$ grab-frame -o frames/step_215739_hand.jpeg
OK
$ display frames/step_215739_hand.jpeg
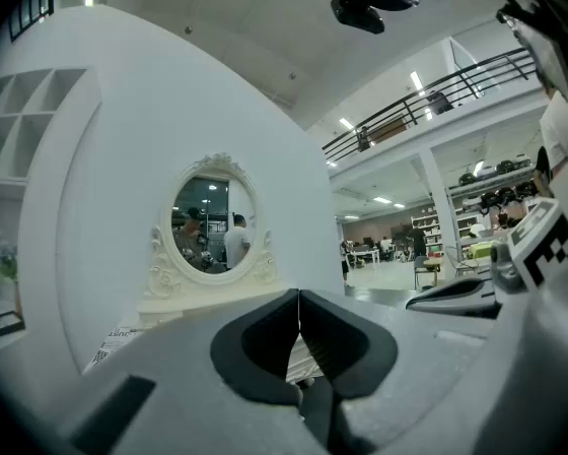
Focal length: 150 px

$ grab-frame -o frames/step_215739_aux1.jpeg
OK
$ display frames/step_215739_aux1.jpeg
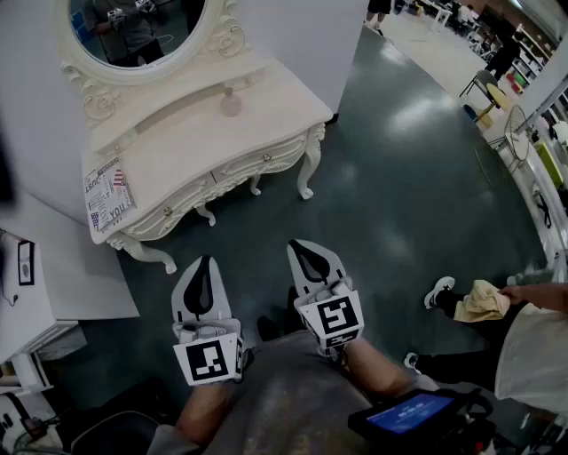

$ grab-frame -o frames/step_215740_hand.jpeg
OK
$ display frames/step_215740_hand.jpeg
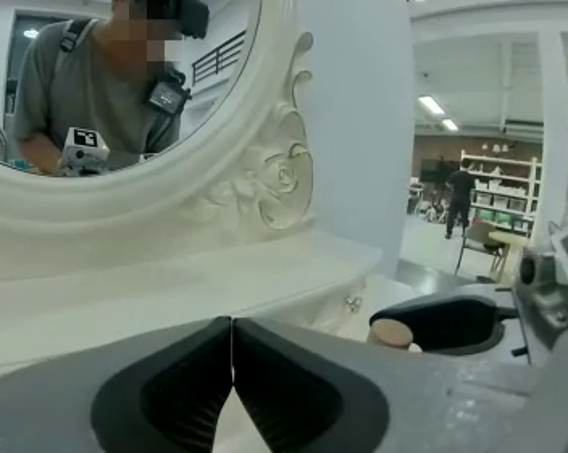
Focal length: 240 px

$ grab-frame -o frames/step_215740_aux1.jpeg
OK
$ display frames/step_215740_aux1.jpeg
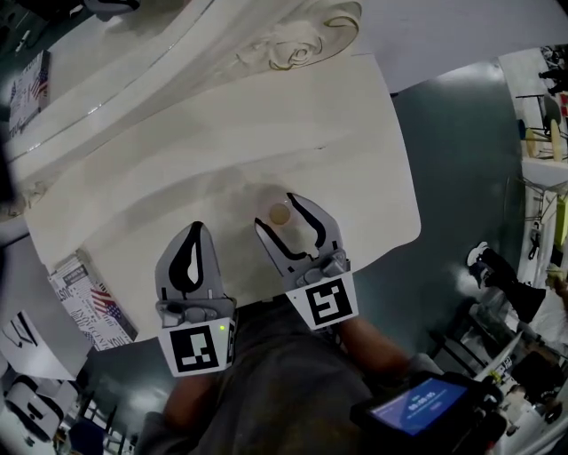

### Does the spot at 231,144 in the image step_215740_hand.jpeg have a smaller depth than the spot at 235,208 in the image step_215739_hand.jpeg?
Yes

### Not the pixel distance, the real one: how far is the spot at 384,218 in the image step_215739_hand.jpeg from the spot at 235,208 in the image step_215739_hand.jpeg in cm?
636.6cm

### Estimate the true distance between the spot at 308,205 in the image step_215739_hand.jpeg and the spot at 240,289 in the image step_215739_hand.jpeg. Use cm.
78.9cm

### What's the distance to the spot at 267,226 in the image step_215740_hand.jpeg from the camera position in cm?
35.1cm

